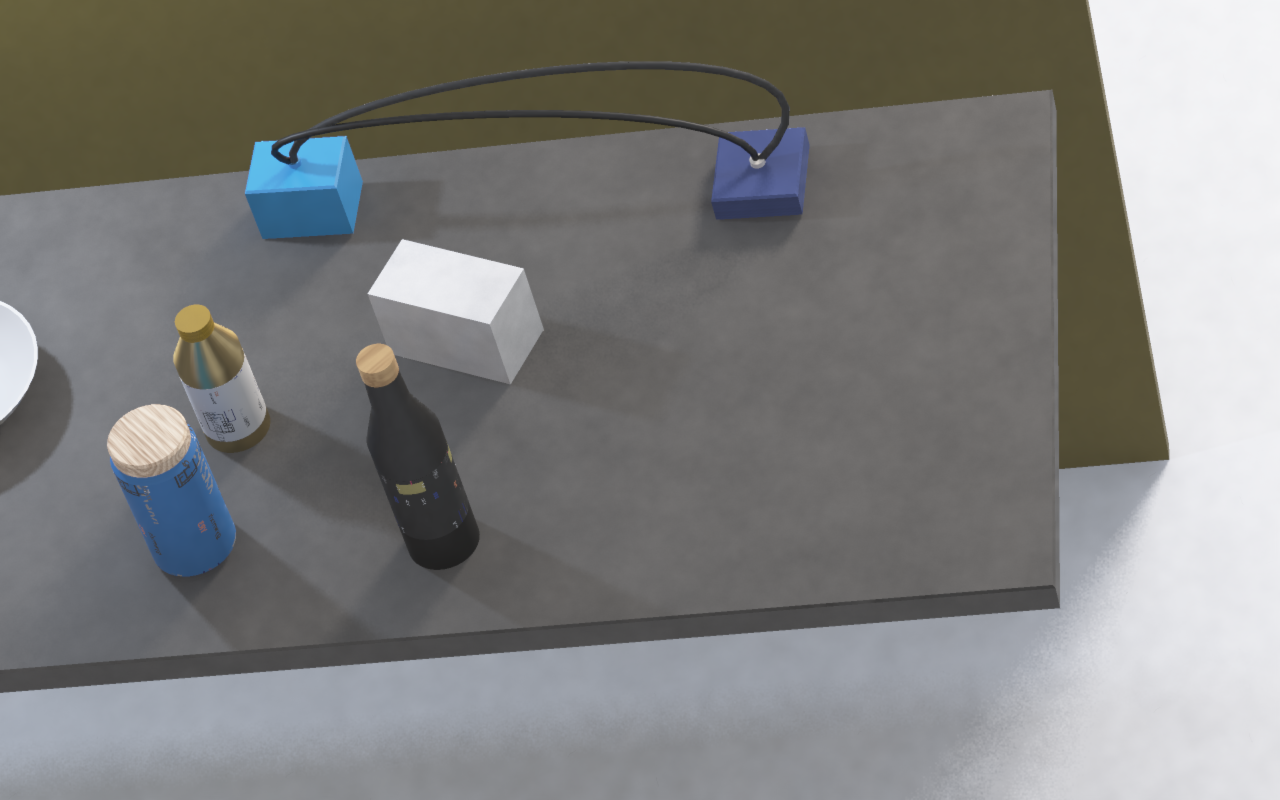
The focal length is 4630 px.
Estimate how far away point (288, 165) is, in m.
3.975
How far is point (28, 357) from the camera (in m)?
3.944
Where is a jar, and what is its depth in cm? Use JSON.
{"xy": [171, 490], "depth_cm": 369.9}
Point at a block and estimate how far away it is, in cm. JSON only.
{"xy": [456, 311], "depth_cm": 380.8}
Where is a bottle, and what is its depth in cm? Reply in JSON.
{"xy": [219, 382], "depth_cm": 379.7}
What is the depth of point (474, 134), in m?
4.419
